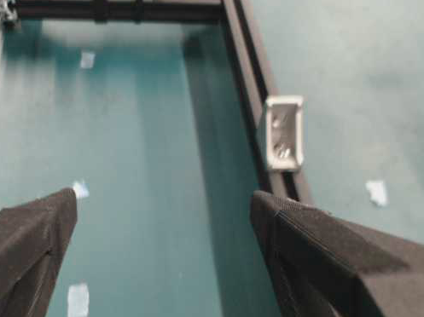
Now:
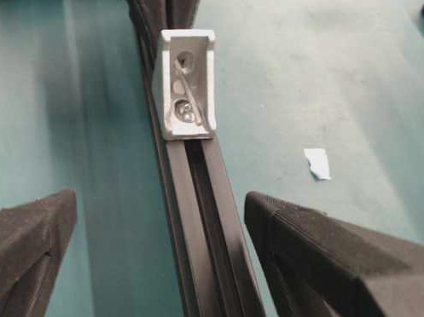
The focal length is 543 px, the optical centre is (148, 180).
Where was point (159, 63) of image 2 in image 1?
[263, 121]
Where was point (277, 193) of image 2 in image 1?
[346, 213]
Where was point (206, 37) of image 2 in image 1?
[296, 104]
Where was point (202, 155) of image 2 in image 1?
[292, 183]
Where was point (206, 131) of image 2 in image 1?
[295, 166]
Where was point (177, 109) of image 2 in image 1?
[275, 151]
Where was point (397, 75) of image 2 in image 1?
out of view
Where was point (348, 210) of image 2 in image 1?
[400, 227]
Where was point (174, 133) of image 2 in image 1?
[273, 167]
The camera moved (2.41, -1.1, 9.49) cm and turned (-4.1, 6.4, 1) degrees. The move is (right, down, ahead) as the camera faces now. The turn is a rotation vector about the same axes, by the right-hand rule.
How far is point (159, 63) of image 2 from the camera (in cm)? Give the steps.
Same point in image 1: (263, 121)
Lens distortion: small
Corrected for the turn = (263, 121) rotated by (4.1, -6.4, -1) degrees = (200, 81)
Parallax in x = 200 - 159 = 41 px
Pixels from centre = 200 - 148 = 52 px
Depth = (focal length · move right - pixels from centre · move ahead) / parallax = (543 · 2.41 - 52 · 9.49) / 41 = (1308.63 - 493.48) / 41 = 815.15 / 41 = 19.9 cm
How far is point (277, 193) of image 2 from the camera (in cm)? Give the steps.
Same point in image 1: (346, 213)
Lens distortion: small
Corrected for the turn = (346, 213) rotated by (4.1, -6.4, -1) degrees = (280, 171)
Parallax in y = 171 - 193 = -22 px
Pixels from centre = 171 - 180 = -9 px
Depth = (focal length · move down - pixels from centre · move ahead) / parallax = (543 · (-1.1) - (-9) · 9.49) / (-22) = (-597.3 - (-85.41)) / (-22) = -511.89 / (-22) = 23.3 cm
